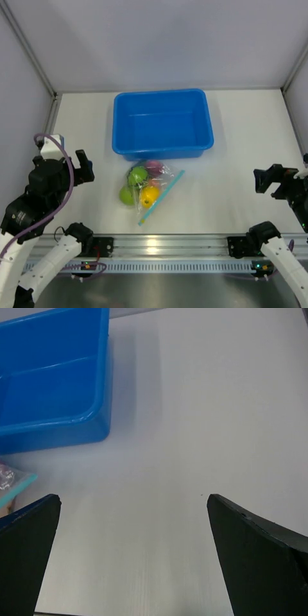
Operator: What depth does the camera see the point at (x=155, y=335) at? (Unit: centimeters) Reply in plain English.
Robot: The point at (x=155, y=335) lies at roughly 61.8 centimetres from the camera.
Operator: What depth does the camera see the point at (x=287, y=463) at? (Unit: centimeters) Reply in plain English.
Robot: The point at (x=287, y=463) lies at roughly 43.5 centimetres from the camera.
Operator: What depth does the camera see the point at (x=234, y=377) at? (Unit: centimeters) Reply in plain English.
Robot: The point at (x=234, y=377) lies at roughly 52.5 centimetres from the camera.
